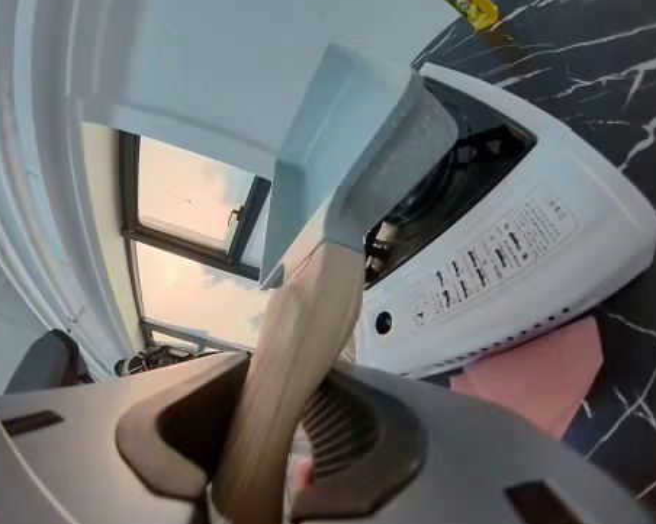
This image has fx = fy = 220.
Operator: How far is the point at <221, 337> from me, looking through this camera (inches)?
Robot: about 104.3 inches
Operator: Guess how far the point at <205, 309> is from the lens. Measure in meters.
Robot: about 2.134 meters
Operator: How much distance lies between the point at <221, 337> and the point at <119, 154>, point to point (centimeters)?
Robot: about 248.5 centimeters
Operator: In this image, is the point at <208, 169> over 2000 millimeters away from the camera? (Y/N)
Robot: N
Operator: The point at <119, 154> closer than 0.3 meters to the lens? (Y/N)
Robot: N
